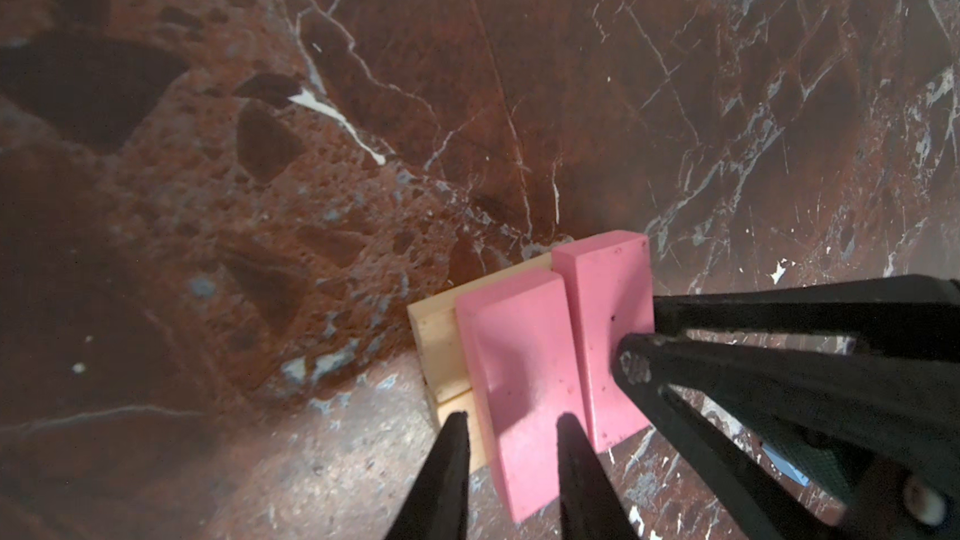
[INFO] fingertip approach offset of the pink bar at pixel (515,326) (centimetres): 1.6
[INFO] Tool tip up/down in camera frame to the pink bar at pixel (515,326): up
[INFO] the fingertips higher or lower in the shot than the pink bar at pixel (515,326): lower
